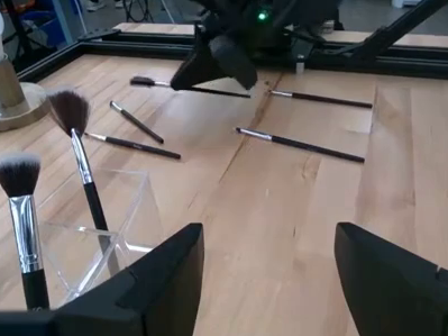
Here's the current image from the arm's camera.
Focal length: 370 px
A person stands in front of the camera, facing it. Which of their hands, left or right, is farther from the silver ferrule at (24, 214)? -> left
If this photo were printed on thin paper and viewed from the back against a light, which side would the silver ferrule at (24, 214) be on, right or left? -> right
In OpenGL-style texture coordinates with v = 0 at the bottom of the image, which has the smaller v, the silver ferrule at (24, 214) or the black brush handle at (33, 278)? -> the black brush handle
